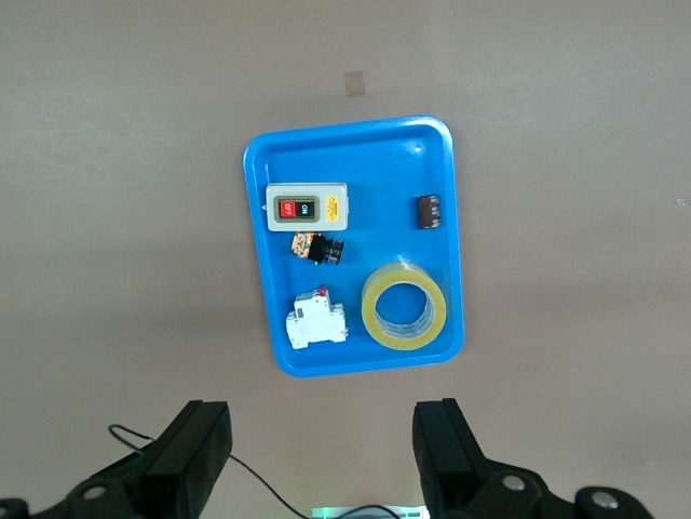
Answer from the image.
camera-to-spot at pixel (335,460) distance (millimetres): 655
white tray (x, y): No white tray visible
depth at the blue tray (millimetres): 531
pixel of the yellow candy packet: Not in this picture
